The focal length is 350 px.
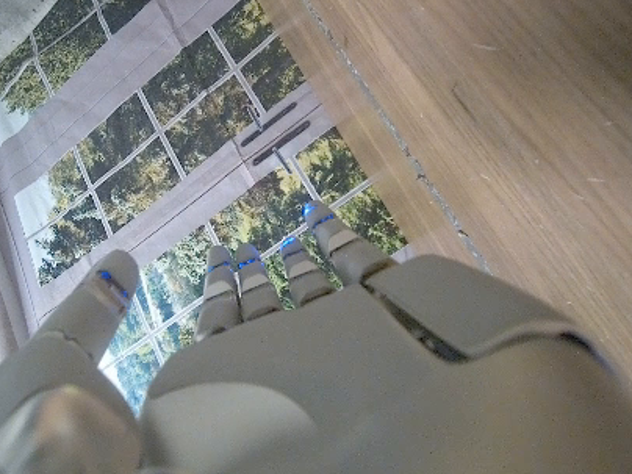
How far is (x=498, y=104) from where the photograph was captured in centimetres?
19.0

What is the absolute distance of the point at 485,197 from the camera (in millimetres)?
261

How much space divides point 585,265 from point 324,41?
1.056ft

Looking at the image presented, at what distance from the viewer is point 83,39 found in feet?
2.44

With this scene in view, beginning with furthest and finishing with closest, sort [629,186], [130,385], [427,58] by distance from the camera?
1. [130,385]
2. [427,58]
3. [629,186]

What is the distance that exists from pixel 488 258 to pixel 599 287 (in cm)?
11.4

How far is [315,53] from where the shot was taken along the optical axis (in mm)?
477

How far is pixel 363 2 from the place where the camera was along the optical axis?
25.8cm

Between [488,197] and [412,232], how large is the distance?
0.28 m

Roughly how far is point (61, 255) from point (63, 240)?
0.03 m

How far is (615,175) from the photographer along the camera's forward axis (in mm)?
154

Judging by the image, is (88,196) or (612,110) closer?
(612,110)

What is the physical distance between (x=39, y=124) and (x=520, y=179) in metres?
0.95

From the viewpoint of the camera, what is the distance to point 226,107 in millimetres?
667

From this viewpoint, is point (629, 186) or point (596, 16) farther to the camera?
point (629, 186)

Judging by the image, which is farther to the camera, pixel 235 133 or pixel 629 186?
pixel 235 133

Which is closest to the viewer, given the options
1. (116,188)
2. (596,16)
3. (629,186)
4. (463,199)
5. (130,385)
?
(596,16)

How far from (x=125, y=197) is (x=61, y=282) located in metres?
0.22

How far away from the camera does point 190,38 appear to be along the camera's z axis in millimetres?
699

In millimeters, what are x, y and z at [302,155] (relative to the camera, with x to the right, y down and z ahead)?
(-29, -136, 636)

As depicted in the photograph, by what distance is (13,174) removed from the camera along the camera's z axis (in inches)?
28.34

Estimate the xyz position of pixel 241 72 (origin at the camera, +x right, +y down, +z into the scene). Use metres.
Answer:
(-0.151, -0.300, 0.672)

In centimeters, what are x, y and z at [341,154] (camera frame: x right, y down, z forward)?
(3.9, -13.4, 62.9)
